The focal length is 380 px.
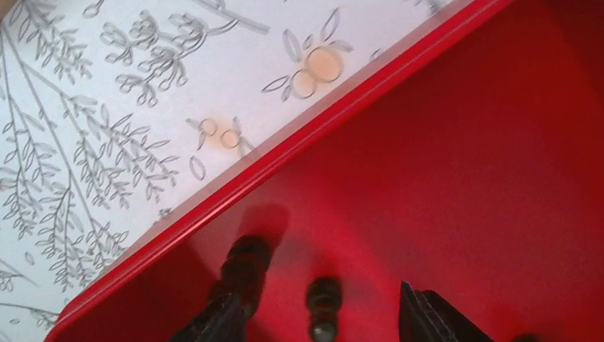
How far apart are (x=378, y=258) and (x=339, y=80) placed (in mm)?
70

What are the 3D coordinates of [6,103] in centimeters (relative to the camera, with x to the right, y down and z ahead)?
(-10.9, -2.5, 14.7)

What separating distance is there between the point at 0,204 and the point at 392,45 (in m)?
0.165

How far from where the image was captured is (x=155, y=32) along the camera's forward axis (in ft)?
0.447

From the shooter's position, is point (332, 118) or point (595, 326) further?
point (595, 326)

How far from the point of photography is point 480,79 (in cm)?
12.9

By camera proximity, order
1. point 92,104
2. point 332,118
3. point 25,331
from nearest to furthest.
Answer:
point 332,118 → point 92,104 → point 25,331

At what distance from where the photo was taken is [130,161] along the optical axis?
150 millimetres

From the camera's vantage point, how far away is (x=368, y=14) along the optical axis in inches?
5.10

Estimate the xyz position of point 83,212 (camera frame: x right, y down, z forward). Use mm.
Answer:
(-87, 17, 157)

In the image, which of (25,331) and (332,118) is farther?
(25,331)

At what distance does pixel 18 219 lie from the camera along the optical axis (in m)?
0.160

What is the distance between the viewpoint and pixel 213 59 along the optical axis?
0.137 m

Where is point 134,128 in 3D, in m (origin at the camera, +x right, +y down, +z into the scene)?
(-0.062, -0.016, 0.146)

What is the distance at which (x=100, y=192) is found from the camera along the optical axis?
0.506 ft

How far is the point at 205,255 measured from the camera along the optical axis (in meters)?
0.155

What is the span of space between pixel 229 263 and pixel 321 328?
0.128 feet

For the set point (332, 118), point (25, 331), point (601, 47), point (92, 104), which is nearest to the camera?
point (332, 118)

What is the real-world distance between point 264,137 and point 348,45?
0.045 m

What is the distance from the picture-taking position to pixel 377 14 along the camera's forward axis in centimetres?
12.9

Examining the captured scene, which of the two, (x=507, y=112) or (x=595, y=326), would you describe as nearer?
(x=507, y=112)

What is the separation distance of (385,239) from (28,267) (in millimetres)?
150

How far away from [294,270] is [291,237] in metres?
0.015
